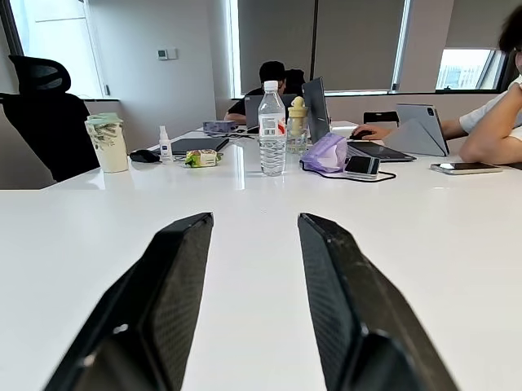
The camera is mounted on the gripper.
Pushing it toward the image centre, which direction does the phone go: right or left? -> Left
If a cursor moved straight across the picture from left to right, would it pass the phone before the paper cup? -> No
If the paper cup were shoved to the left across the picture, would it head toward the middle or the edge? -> The edge
